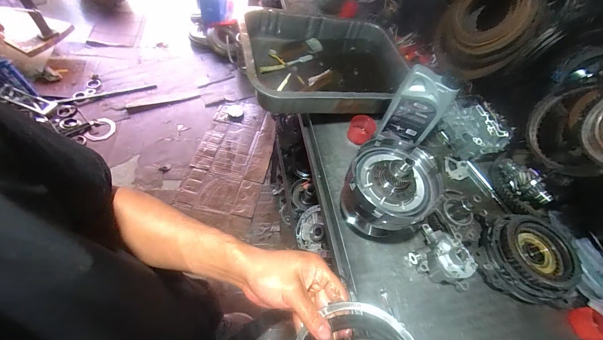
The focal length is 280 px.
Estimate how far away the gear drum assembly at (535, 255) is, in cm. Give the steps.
Endpoints: (476, 259), (579, 259)
True size ~ 21.5 cm
Apparent size = 579 - 476 = 103 px
Distance from the camera = focal length * true size / apparent size = 280 * 21.5 / 103 = 58.4 cm
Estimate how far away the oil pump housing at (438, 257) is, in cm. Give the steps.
Endpoints: (407, 255), (468, 284)
True size ~ 13.9 cm
Apparent size = sqrt((468 - 407)**2 + (284 - 255)**2) = 68 px
Distance from the camera = focal length * true size / apparent size = 280 * 13.9 / 68 = 57.2 cm
